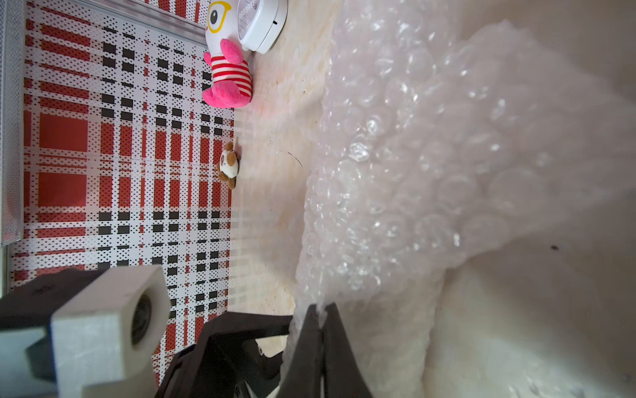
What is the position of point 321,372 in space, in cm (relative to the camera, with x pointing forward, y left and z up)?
(7.0, -0.1, -5.2)

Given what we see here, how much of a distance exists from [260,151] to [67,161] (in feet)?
1.489

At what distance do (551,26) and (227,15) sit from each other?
1.475ft

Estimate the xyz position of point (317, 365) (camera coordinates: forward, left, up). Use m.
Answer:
(0.065, 0.001, -0.046)

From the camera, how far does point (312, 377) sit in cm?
6.0

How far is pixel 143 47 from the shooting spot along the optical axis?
55.4 centimetres

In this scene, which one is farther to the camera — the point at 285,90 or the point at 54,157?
the point at 54,157

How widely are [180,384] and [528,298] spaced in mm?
181

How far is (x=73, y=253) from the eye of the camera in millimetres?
500

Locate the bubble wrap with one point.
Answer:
(412, 155)

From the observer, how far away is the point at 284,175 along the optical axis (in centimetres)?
31.2

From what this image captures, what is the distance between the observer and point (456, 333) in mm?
118

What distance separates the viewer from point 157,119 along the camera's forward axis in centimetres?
57.6

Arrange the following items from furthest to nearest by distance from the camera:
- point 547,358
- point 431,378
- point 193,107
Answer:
point 193,107 > point 431,378 > point 547,358

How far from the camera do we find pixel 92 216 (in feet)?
1.688

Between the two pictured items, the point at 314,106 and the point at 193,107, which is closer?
the point at 314,106

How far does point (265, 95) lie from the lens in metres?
0.391

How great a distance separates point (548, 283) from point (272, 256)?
30.7cm
